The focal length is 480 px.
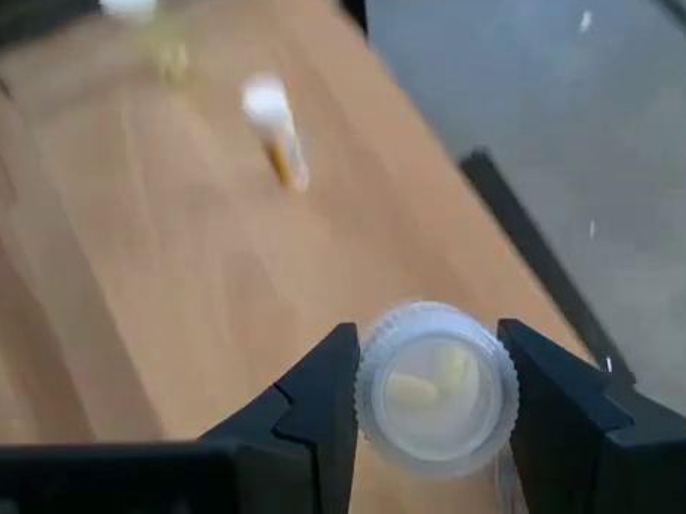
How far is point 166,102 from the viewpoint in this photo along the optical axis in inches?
11.36

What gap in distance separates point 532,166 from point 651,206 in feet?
1.112

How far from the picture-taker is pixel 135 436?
379 millimetres

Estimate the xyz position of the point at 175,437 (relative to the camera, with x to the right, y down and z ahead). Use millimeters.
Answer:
(-79, 87, 235)

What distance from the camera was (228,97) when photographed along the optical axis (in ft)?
0.941

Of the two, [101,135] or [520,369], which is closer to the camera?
[520,369]

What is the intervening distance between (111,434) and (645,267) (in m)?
1.273

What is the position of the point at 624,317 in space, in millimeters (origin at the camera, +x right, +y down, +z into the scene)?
(718, 155, 1161)

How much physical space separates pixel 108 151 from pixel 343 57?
0.479ft

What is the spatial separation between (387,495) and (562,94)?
1434mm

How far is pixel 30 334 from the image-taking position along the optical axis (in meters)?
0.410

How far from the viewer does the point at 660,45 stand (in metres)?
1.396

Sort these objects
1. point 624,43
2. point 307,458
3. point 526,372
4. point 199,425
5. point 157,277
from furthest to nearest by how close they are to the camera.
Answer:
point 624,43
point 157,277
point 199,425
point 526,372
point 307,458

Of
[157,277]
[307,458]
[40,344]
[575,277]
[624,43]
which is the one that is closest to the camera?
[307,458]

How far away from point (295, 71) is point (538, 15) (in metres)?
1.483

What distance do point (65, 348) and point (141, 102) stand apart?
0.226 m

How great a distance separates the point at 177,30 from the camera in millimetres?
303

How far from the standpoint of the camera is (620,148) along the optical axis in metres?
1.300

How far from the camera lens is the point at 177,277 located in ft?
0.847

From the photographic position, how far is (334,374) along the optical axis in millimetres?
79

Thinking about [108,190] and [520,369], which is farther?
[108,190]

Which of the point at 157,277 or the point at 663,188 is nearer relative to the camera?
the point at 157,277

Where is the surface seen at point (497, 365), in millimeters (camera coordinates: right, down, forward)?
(29, 20, 86)
